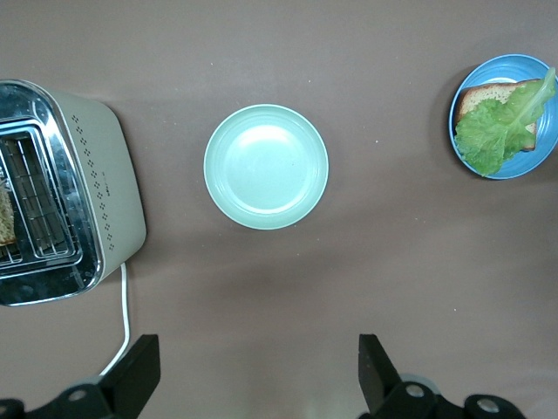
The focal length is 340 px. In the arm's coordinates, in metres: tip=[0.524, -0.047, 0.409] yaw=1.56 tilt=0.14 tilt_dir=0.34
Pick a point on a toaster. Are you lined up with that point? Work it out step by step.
Toaster: at (68, 182)
Spot straight below the gripper: (263, 197)
Gap right in the picture ≈ -0.213 m
Gap up in the picture ≈ 0.054 m
Picture right, in the arm's axes = (cos(yaw), sin(yaw)) = (cos(1.56), sin(1.56)) = (0.011, 1.000)
Picture up, in the arm's axes = (-sin(yaw), cos(yaw)) = (-1.000, 0.011)
Move = gap right × picture right + gap up × picture up = -0.213 × (0.011, 1.000) + 0.054 × (-1.000, 0.011) = (-0.056, -0.212) m
Target = tip + move = (0.524, -0.047) + (-0.056, -0.212) = (0.468, -0.259) m
Length of the move = √((-0.056)² + (-0.212)²) = 0.219 m
Lined up (within 0.02 m)? 0.219 ≥ 0.02, so no
